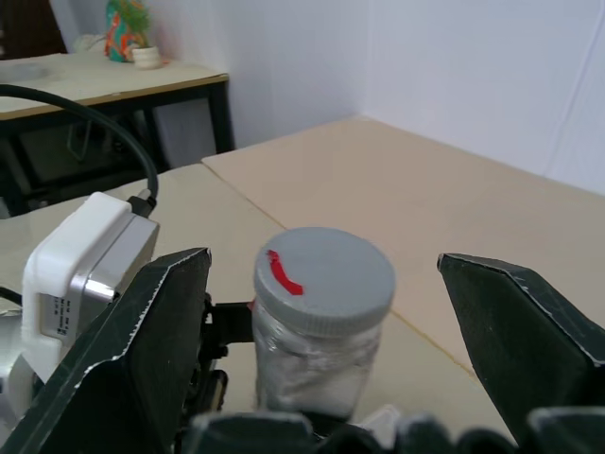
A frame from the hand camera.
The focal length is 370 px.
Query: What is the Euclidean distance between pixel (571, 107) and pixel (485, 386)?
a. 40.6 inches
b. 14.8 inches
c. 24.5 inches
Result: c
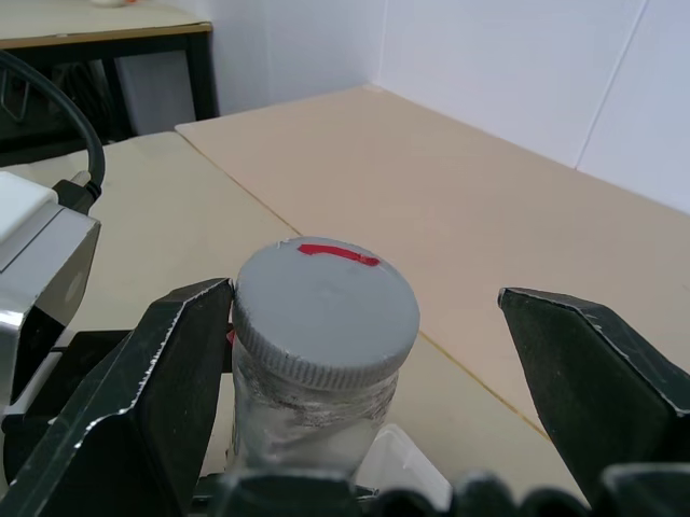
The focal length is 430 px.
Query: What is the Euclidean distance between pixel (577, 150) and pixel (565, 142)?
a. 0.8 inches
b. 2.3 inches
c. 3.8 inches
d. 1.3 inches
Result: a
